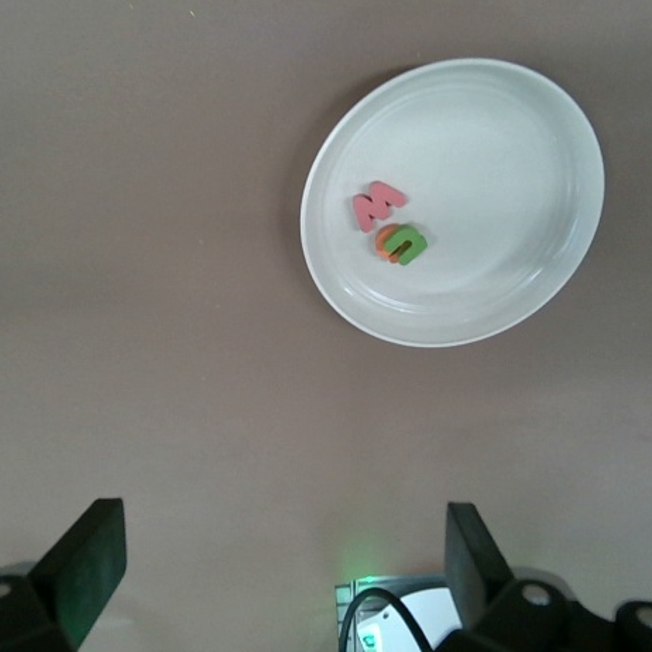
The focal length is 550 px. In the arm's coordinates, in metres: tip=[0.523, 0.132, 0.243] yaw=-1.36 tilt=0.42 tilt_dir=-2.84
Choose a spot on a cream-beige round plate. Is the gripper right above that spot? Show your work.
Cream-beige round plate: at (535, 278)
Going straight down, the gripper lands at: (292, 218)
Offset right in the image ~ 0.174 m
Offset up in the image ~ -0.044 m
Image right, in the arm's axes = (cos(yaw), sin(yaw)) = (cos(-1.36), sin(-1.36)) = (0.209, -0.978)
Image up, in the arm's axes = (-sin(yaw), cos(yaw)) = (0.978, 0.209)
Move = offset right * image right + offset up * image up = 0.174 * (0.209, -0.978) + (-0.044) * (0.978, 0.209) = (-0.007, -0.179) m
New position = tip + move = (0.523, 0.132) + (-0.007, -0.179) = (0.516, -0.047) m
Length of the move = sqrt((-0.007)**2 + (-0.179)**2) = 0.179 m
Lined up (within 0.02 m)? 0.179 >= 0.02, so no
